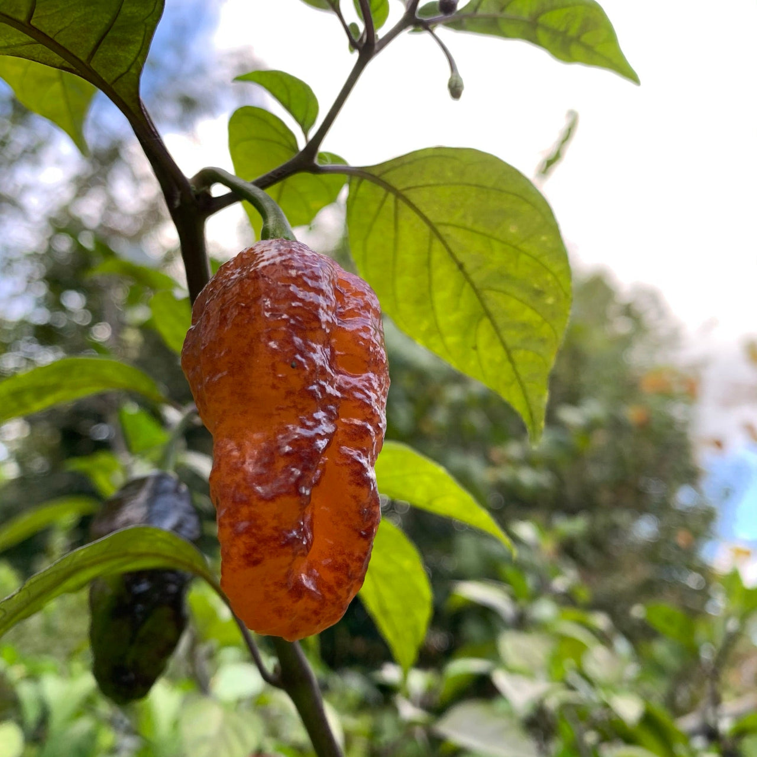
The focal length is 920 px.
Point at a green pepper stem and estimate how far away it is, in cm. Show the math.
Position in the image: (252, 197)
Edge pixels: (203, 168), (294, 234)
Apparent span = √((294 − 203)² + (234 − 168)²) = 112 px
True span ≈ 1.8 cm
Distance = focal length × true span / apparent span = 920 × 1.8 / 112 = 14.8 cm
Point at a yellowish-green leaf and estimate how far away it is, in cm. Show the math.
Position in the image: (467, 265)
Edge pixels: (392, 161), (542, 427)
Apparent span = √((542 − 392)² + (427 − 161)²) = 305 px
True span ≈ 6.0 cm
Distance = focal length × true span / apparent span = 920 × 6.0 / 305 = 18.1 cm
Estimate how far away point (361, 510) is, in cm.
12.7
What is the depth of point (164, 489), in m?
0.195
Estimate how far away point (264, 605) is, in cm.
12.0
